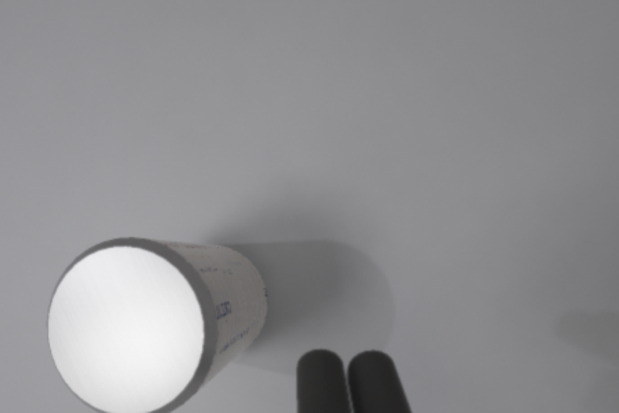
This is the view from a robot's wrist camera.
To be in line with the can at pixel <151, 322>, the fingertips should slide 6.9 cm left.
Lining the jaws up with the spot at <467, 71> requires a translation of 8.9 cm right and 7.7 cm up.
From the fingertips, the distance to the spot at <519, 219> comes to 18.4 cm.
